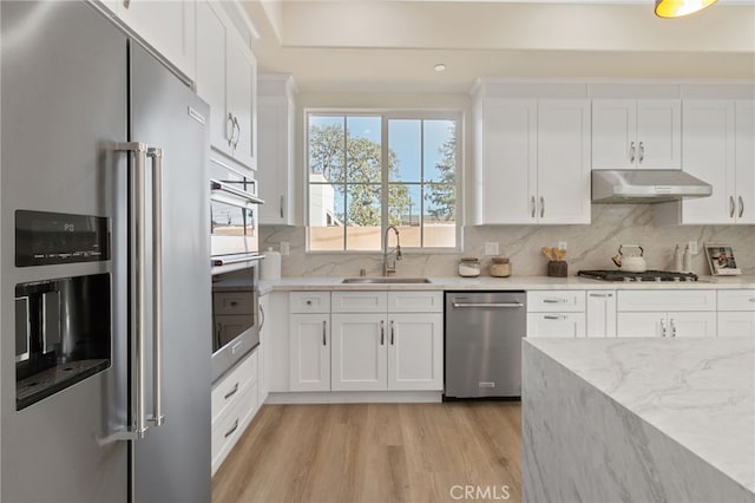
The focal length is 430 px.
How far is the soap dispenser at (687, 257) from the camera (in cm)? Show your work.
Endpoints: (688, 242), (688, 272)
Actual size ≈ 25.6 cm
Size in pixels = 272 - 242 = 30 px
Distance = focal length × actual size / size in pixels = 430 × 25.6 / 30 = 366.9 cm
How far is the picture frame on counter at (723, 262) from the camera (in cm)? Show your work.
Endpoints: (706, 244), (740, 273)
Actual size ≈ 38.8 cm
Size in pixels = √((740 - 706)² + (273 - 244)²) = 45 px
Distance = focal length × actual size / size in pixels = 430 × 38.8 / 45 = 370.8 cm
